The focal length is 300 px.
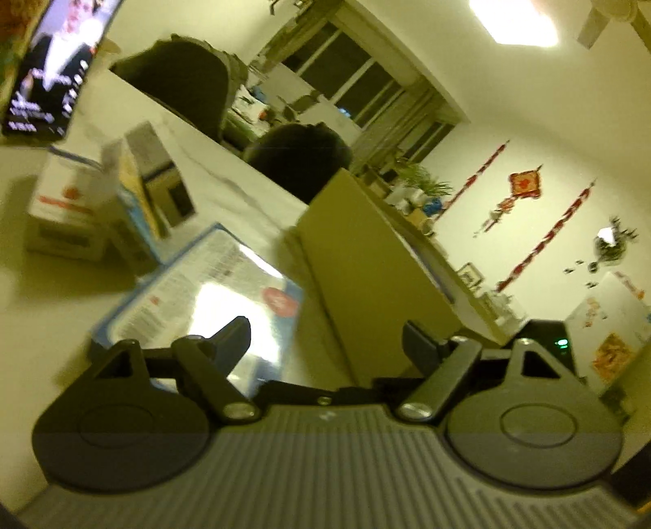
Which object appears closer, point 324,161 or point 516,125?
point 324,161

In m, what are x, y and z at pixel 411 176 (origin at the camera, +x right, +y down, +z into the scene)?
(1.142, -1.012, 3.949)

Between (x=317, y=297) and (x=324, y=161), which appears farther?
(x=324, y=161)

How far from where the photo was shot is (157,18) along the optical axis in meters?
0.744

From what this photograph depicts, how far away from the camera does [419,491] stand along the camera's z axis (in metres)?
0.036

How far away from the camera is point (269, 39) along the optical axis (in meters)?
3.234

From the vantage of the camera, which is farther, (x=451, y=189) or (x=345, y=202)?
(x=451, y=189)

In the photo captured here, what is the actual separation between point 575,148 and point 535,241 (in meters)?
1.210

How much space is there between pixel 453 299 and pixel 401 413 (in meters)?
0.451

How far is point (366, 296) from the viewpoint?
0.296 m

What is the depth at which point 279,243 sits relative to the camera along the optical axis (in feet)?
1.283

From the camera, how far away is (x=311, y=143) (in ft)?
3.346

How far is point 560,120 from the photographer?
2.295 meters

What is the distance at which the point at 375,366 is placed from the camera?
0.854ft

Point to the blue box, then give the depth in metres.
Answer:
[212,285], 0.205 metres

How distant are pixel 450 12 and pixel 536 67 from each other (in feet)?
3.530

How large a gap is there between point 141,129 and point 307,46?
16.562 feet

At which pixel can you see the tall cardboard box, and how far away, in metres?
(366, 276), 0.306 metres

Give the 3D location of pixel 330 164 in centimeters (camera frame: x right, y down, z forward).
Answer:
(1.1, -31.2, 106.1)
